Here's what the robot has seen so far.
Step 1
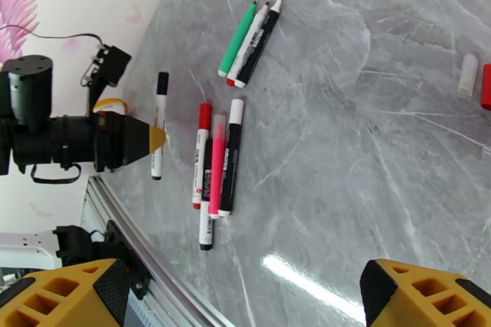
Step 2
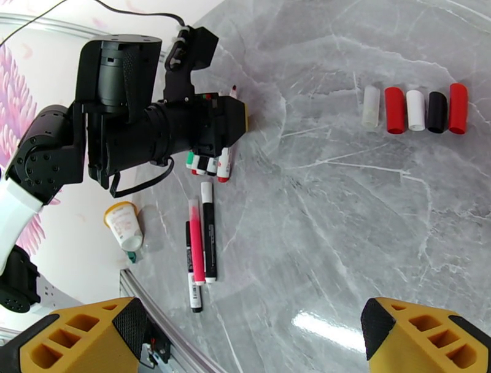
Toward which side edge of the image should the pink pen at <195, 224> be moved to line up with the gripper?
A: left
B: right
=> B
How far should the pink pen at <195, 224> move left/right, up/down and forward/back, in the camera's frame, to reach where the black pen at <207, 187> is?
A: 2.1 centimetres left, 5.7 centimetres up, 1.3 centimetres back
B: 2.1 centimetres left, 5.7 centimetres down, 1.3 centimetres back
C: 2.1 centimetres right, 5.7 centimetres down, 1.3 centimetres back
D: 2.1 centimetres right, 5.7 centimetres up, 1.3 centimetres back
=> D
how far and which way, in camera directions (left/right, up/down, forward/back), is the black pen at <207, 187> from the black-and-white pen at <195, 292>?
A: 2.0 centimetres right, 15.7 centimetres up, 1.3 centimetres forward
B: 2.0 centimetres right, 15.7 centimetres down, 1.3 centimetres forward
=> A
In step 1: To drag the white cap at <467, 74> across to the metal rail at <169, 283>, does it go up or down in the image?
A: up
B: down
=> B
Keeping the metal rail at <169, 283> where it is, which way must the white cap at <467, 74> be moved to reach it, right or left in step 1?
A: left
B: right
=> A
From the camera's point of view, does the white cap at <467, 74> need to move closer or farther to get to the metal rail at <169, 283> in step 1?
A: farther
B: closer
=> A
